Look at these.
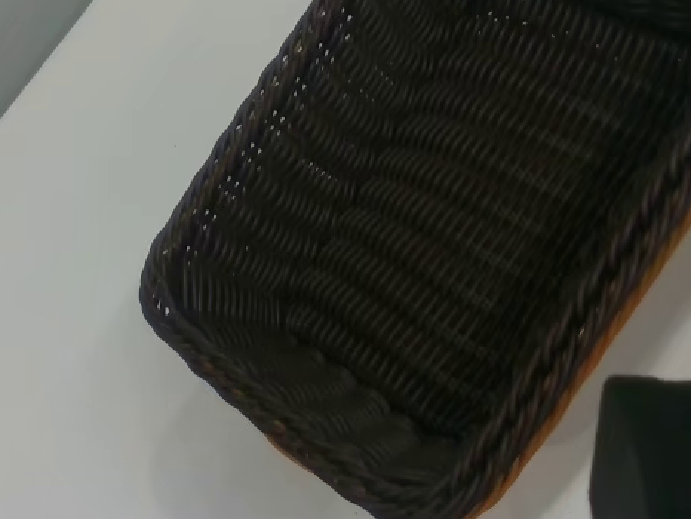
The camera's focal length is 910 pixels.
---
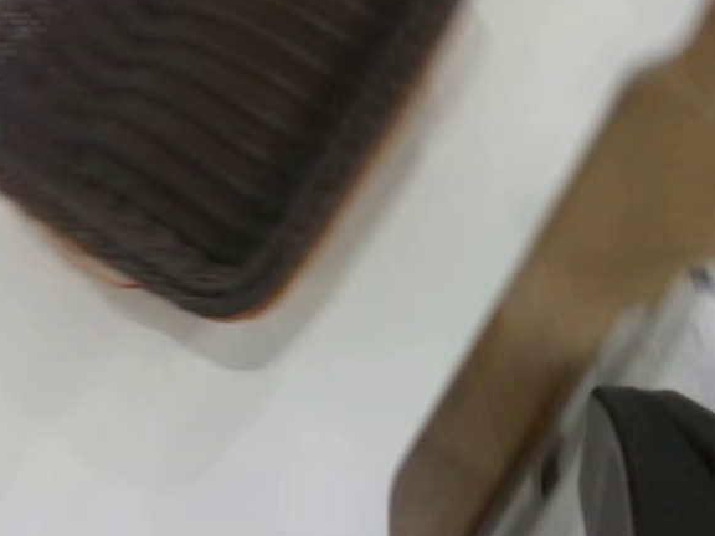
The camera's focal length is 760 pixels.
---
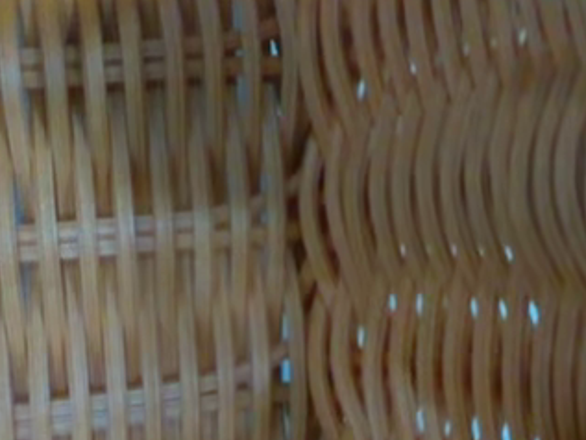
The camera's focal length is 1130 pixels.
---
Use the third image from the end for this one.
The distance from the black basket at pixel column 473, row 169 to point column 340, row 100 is 8.7 centimeters.
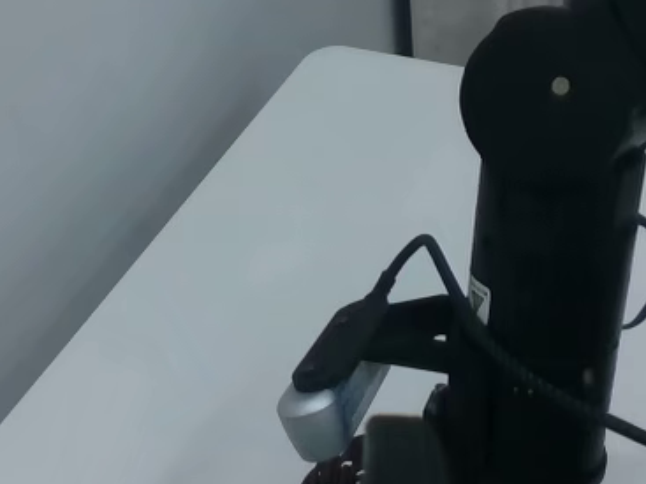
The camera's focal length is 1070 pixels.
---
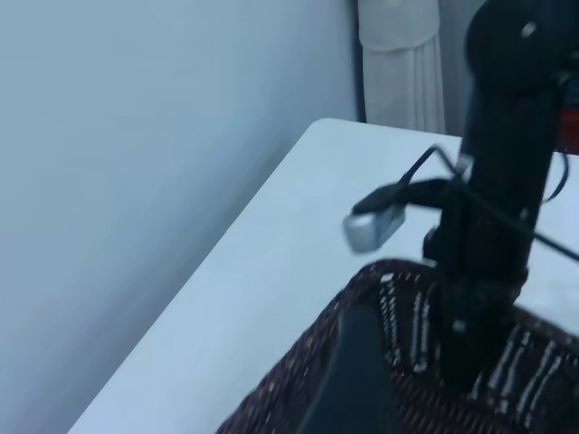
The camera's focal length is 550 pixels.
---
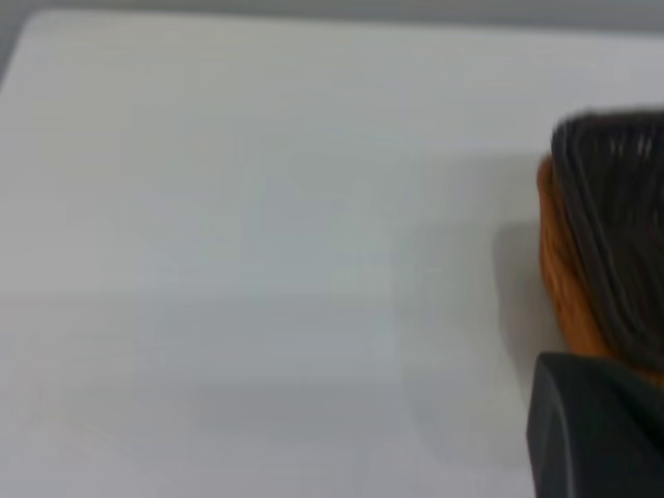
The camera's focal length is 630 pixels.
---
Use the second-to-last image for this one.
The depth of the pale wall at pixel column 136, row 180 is 76.9 centimeters.
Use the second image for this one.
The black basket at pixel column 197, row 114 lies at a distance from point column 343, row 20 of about 12.0 centimeters.
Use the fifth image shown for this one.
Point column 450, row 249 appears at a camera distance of 40.8 centimeters.
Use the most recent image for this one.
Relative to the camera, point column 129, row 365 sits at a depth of 44.0 centimeters.
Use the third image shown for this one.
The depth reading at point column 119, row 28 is 17.5 centimeters.
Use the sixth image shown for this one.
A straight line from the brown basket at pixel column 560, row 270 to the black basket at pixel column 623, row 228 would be 14.0 centimeters long.
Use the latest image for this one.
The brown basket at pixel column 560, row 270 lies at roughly 43.0 centimeters from the camera.
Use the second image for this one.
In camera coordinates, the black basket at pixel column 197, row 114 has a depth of 49.9 centimeters.
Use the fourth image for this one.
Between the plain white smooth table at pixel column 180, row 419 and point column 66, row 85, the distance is 29.2 centimeters.
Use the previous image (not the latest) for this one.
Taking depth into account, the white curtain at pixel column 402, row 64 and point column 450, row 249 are 97.2 centimeters apart.
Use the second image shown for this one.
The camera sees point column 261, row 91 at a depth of 50.6 centimeters.
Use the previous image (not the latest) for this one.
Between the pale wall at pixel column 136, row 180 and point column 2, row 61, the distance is 24.0 centimeters.
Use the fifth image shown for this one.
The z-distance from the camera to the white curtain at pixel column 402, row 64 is 128.9 centimeters.
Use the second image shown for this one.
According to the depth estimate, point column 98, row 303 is 47.0 centimeters from the camera.
